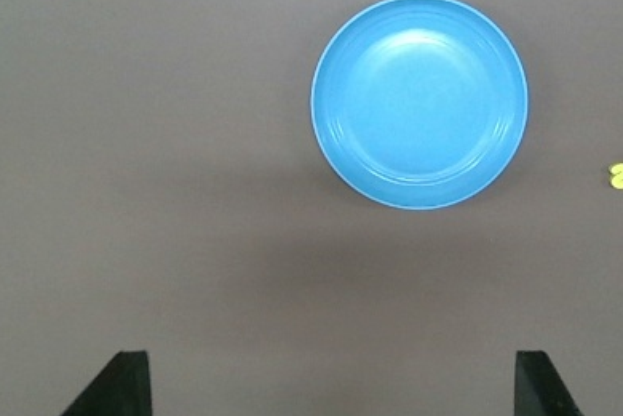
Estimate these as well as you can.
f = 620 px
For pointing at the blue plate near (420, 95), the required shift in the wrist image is up.
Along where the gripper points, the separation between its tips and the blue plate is 42.4 cm.
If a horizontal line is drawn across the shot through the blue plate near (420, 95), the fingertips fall below it.
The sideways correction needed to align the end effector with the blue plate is 5.4 cm to the right.
